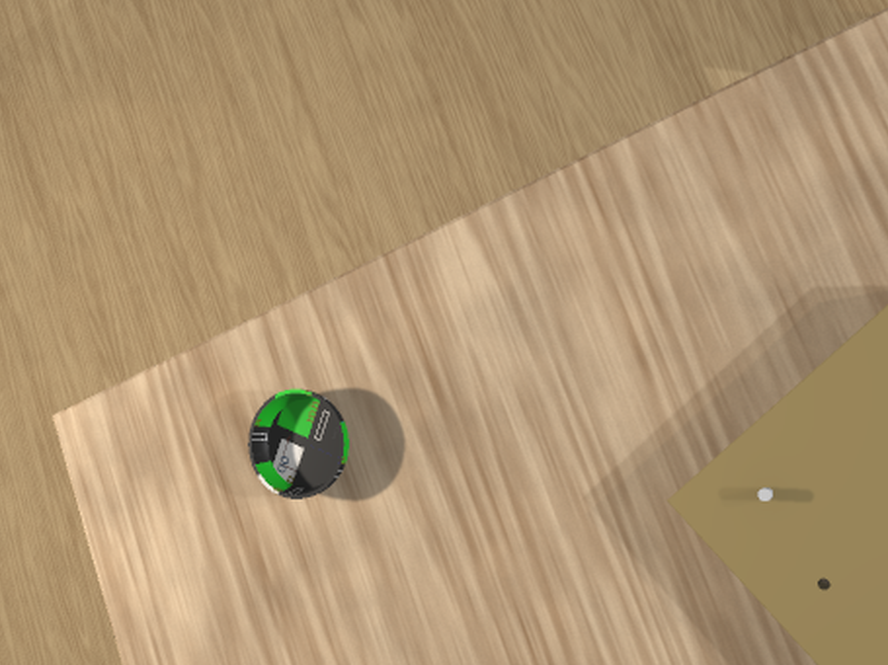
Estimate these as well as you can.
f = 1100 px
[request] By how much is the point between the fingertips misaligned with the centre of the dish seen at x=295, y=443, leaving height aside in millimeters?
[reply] 235
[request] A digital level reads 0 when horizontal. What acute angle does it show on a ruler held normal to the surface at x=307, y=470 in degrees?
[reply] 90
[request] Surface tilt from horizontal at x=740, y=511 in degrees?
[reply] 0
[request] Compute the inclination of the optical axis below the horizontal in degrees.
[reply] 68
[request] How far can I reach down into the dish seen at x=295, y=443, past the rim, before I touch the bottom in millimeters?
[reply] 10
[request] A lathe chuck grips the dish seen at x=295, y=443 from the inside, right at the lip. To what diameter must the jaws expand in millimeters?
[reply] 48
